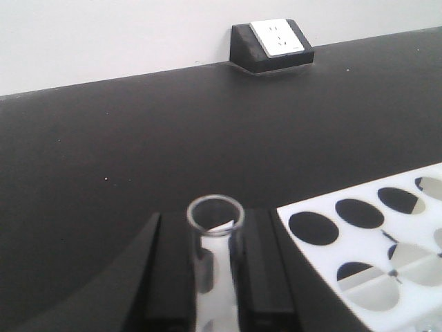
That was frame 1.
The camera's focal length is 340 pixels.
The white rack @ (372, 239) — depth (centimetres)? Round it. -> 16 centimetres.
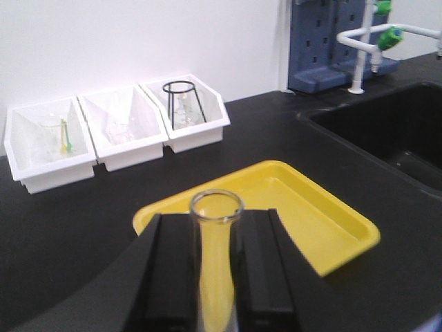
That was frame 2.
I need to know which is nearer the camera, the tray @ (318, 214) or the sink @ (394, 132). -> The tray.
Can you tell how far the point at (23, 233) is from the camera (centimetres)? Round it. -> 61 centimetres.
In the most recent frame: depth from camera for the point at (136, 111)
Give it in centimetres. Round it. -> 91 centimetres.
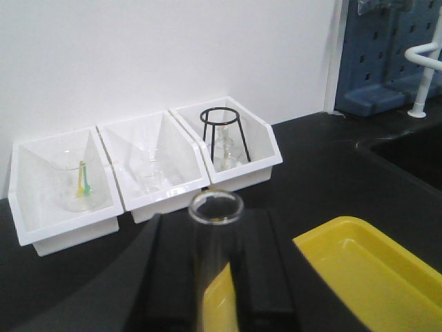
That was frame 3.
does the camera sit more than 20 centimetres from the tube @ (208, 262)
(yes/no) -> No.
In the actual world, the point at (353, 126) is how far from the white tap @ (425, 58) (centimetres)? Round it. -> 22 centimetres.
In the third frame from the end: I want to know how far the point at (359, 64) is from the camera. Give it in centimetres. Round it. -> 70 centimetres.
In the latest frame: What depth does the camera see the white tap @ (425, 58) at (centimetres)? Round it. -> 75 centimetres.
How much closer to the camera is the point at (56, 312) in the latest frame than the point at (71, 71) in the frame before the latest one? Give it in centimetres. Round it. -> 77 centimetres.
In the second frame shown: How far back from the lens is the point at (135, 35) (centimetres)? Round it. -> 87 centimetres.
